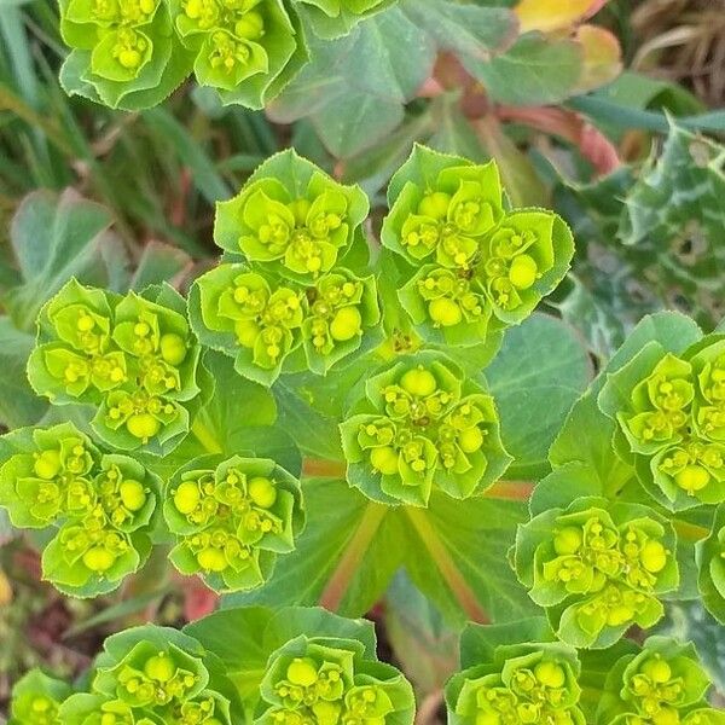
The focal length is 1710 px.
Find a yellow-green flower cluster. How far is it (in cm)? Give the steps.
Pixel: (289, 274)
Opposite edges: (267, 383), (308, 163)
Size in pixels = √((308 − 267)² + (383 − 163)²) = 224 px
Physical size ≈ 2.6 cm
Depth = focal length × physical size ÷ size in pixels = 1710 × 2.6 ÷ 224 = 19.8 cm
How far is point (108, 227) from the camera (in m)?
0.272
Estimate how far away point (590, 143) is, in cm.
29.1
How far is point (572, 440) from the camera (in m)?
0.207
